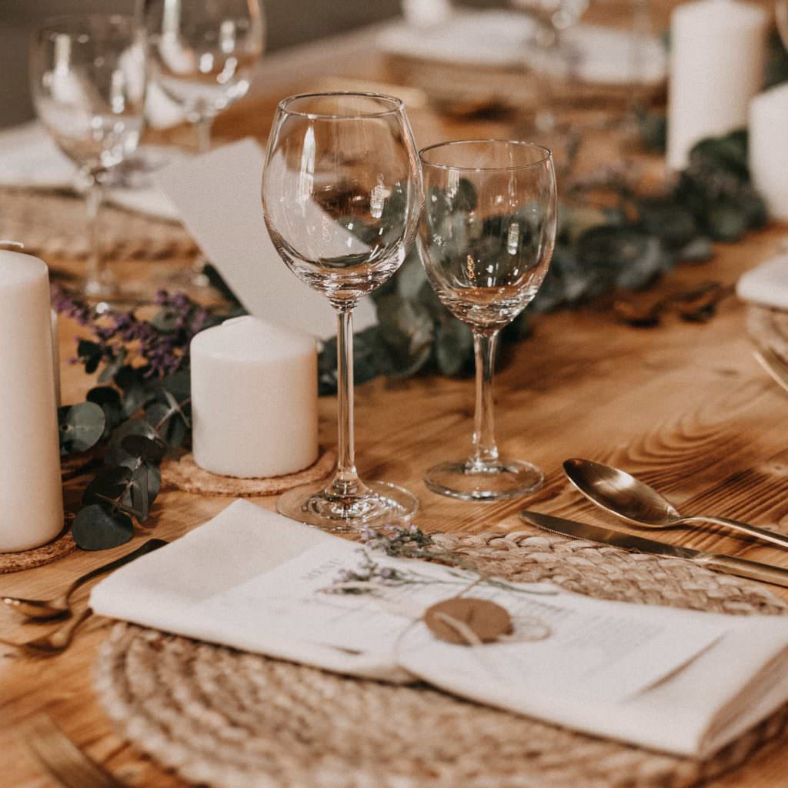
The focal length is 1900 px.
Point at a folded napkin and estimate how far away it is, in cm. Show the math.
Pixel: (519, 51)
Edges: (382, 34), (666, 60)
Size in pixels = √((666 - 382)² + (60 - 34)²) = 285 px
Actual size ≈ 26.1 cm
Distance from the camera = focal length × actual size / size in pixels = 1900 × 26.1 / 285 = 174.0 cm
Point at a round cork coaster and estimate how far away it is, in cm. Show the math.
Pixel: (235, 485)
Edges: (161, 479), (332, 469)
Size in pixels = √((332 - 161)² + (479 - 469)²) = 171 px
Actual size ≈ 8.4 cm
Distance from the camera = focal length × actual size / size in pixels = 1900 × 8.4 / 171 = 93.3 cm
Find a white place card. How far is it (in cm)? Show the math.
Pixel: (248, 239)
Edges: (189, 161), (322, 337)
Size in pixels = √((322 - 189)² + (337 - 161)²) = 221 px
Actual size ≈ 12.1 cm
Distance from the camera = focal length × actual size / size in pixels = 1900 × 12.1 / 221 = 104.0 cm
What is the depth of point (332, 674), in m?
0.762
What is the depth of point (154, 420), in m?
0.954
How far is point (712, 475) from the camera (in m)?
0.954
